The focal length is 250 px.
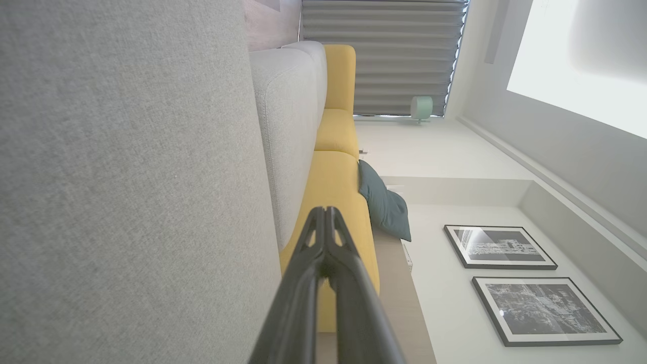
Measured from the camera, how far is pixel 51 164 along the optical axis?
0.346 ft

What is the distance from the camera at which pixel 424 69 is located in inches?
134.48

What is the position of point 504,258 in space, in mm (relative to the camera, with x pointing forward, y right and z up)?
(1603, 1203, -431)

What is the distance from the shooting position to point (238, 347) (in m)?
0.30

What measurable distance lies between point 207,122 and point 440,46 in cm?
395.6

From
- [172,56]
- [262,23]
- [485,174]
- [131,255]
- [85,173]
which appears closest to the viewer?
[85,173]

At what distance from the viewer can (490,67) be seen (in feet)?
10.09

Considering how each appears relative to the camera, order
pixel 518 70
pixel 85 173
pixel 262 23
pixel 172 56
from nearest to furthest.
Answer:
1. pixel 85 173
2. pixel 172 56
3. pixel 262 23
4. pixel 518 70

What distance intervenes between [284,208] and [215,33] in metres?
0.54

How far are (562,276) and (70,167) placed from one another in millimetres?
2189

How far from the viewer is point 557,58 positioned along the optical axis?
2.06 metres

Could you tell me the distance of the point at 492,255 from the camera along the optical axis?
162.5 centimetres

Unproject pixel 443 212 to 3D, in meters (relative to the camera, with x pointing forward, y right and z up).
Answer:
(2.105, 1.025, -0.163)

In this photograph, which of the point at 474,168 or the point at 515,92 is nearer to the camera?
the point at 474,168

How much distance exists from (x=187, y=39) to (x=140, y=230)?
0.16 meters

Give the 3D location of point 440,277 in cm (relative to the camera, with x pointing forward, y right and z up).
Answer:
(150.2, 71.6, -52.0)

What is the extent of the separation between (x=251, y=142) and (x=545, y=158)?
2.84m

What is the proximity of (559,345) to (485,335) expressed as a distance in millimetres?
349

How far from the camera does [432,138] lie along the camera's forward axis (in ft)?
9.70

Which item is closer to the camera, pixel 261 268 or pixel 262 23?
pixel 261 268

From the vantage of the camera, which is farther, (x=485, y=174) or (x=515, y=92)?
(x=515, y=92)

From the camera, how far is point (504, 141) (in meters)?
2.76

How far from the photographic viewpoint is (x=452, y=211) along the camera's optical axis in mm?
2119
